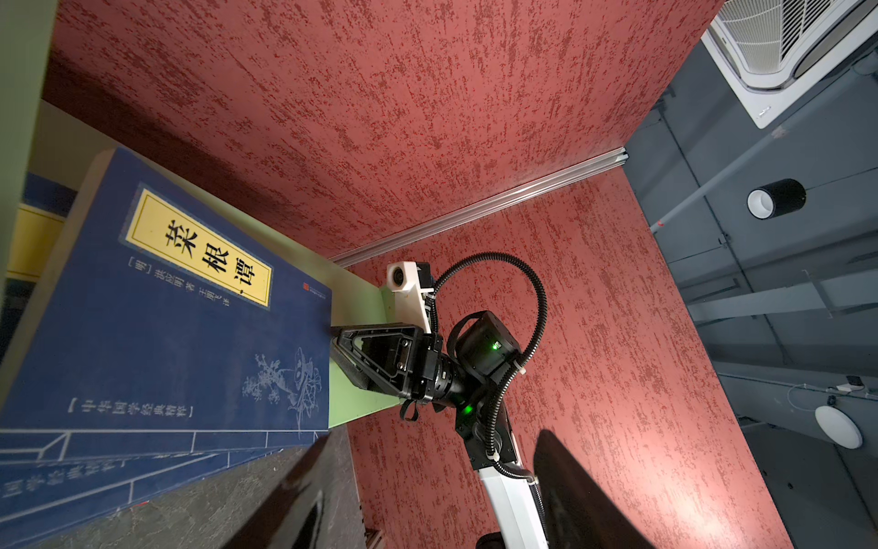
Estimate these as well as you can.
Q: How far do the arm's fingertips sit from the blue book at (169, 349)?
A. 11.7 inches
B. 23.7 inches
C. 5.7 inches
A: C.
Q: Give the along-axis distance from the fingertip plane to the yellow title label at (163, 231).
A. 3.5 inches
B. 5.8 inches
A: A.
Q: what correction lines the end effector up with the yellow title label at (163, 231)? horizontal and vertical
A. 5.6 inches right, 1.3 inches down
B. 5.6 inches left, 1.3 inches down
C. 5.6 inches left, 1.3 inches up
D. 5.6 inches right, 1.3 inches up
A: C.
